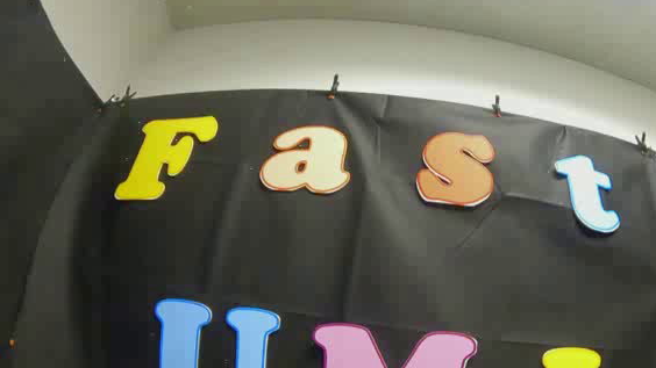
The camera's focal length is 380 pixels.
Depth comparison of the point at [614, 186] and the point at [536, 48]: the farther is the point at [536, 48].
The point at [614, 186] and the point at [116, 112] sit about 169.9 centimeters from each other.
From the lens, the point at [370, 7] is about 259.8 centimeters away.
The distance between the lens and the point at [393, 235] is 84.3 centimeters.
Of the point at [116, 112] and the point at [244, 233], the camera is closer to the point at [244, 233].
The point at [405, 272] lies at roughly 78.3 centimeters from the camera.
